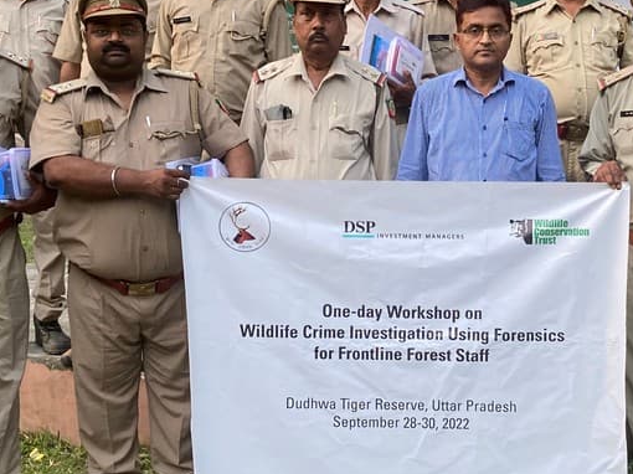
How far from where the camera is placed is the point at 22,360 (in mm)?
4336

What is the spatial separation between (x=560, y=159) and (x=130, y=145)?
5.23 feet

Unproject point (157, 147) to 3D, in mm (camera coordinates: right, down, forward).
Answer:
(-577, -330, 4101)

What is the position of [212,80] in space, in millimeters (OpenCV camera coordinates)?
(-471, -722, 5127)

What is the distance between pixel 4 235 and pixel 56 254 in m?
1.42

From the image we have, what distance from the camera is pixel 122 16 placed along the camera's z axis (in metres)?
4.01

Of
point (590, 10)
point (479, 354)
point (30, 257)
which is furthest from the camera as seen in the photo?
point (30, 257)

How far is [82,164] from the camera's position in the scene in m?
3.95

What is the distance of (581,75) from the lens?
15.8 ft

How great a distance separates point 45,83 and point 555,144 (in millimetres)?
2387

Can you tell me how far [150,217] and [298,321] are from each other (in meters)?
0.65

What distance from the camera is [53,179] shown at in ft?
13.1

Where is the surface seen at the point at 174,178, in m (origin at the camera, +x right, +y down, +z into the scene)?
(-0.49, -0.21, 3.91)

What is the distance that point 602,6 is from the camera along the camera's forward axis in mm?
4898

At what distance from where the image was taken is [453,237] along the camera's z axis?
12.8ft

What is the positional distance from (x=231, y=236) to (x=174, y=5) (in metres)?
1.68

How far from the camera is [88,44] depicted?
13.3 feet

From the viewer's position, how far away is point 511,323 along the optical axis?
391 cm

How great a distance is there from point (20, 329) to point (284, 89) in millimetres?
1347

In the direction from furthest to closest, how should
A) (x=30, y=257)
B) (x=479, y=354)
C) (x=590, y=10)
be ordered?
(x=30, y=257) > (x=590, y=10) > (x=479, y=354)

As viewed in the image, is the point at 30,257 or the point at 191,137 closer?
the point at 191,137

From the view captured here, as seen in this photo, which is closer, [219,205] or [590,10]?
[219,205]

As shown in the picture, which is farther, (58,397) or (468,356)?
(58,397)
